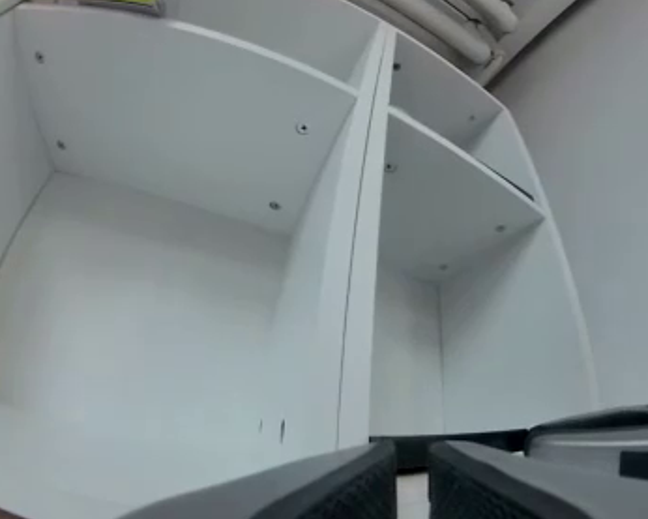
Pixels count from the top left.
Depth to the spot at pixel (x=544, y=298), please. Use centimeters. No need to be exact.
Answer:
27
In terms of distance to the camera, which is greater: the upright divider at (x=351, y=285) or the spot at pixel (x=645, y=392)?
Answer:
spot at pixel (x=645, y=392)
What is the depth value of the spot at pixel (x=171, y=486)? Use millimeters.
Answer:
254
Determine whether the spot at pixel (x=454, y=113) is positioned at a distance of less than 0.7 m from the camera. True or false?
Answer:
True
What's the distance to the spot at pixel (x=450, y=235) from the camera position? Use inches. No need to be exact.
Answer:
15
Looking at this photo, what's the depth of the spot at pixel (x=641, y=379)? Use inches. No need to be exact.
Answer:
11
